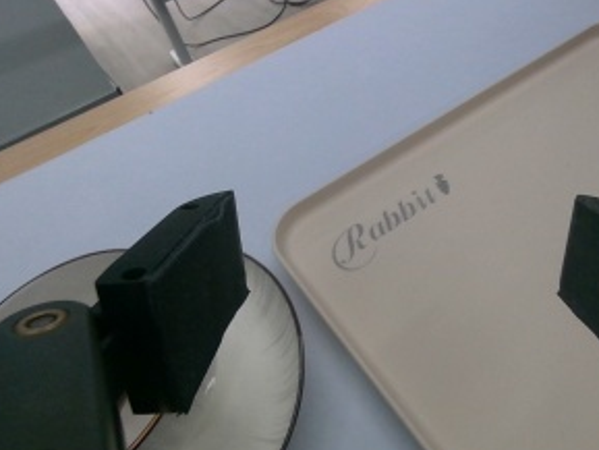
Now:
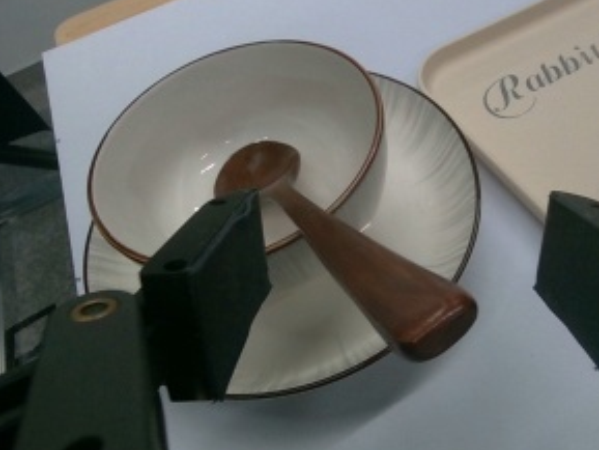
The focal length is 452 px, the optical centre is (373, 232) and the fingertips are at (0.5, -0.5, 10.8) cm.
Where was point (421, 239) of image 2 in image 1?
[263, 411]
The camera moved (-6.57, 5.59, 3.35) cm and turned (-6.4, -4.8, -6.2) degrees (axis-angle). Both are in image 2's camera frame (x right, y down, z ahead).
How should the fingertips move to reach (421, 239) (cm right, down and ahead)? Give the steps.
In image 1: (263, 411)
Lens distortion: small
Corrected for the turn = (263, 411) rotated by (6.4, 4.8, 6.2) degrees = (291, 342)
Shift in x = 291 − 421 = -130 px
Pixels from centre = 291 − 373 = -82 px
Depth = (focal length × move right − pixels from centre × move ahead) ÷ shift = (452 × (-6.57) − (-82) × 3.35) ÷ (-130) = (-2969.64 − (-274.7)) ÷ (-130) = -2694.94 ÷ (-130) = 20.7 cm
Right of the camera = (x − centre x) × depth ÷ focal length = (421 − 373) × 20.7 ÷ 452 = 2.2 cm
Down from the camera = (y − centre y) × depth ÷ focal length = (239 − 232) × 20.7 ÷ 452 = 0.3 cm
Offset = (right, down, depth) − fingertips = (2.2, 0.3, 20.7) − (0.5, -0.5, 10.8) = (1.7, 0.8, 9.9) cm
Between the fingers? no
